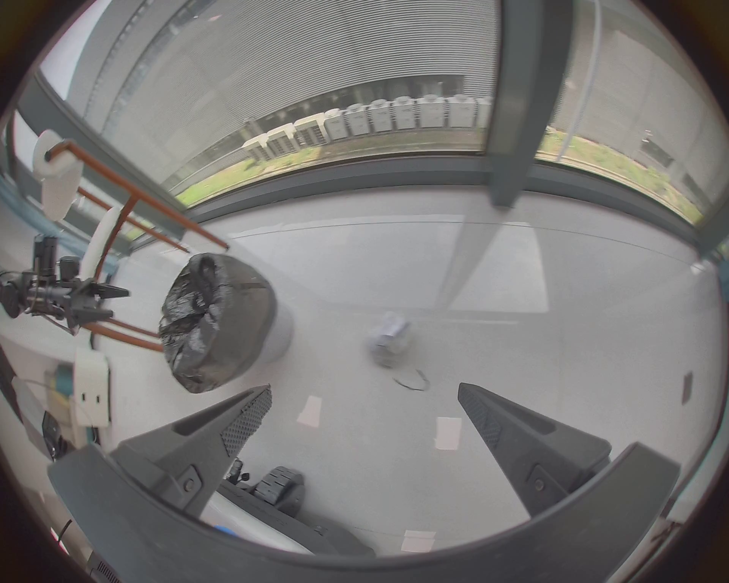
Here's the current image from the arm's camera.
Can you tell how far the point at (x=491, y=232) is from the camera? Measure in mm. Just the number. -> 430
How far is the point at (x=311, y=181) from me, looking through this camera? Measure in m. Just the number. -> 0.567
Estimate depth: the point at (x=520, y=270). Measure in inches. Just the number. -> 15.2
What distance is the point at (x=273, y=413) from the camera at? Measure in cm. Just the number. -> 43.1
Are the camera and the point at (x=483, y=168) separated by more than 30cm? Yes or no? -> yes
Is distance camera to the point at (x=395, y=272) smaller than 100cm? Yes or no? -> yes
